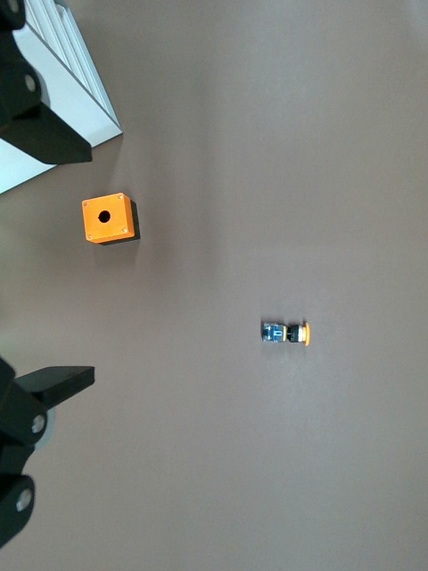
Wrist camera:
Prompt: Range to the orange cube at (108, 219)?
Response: About 61.1 cm.

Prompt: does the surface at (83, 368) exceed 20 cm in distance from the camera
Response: No.

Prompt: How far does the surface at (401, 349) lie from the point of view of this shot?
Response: About 57.5 cm.

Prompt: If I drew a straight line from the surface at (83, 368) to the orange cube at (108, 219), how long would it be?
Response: About 50.9 cm.

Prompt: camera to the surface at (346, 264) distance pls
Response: About 59.5 cm.

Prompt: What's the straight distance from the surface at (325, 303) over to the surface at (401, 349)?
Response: About 14.6 cm.

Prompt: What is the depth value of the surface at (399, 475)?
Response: About 56.7 cm.

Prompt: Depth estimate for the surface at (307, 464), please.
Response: About 59.0 cm.

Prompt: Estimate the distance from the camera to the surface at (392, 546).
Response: About 56.4 cm.

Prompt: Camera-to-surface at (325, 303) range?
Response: About 59.8 cm.

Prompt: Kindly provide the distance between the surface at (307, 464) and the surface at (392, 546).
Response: About 18.3 cm.

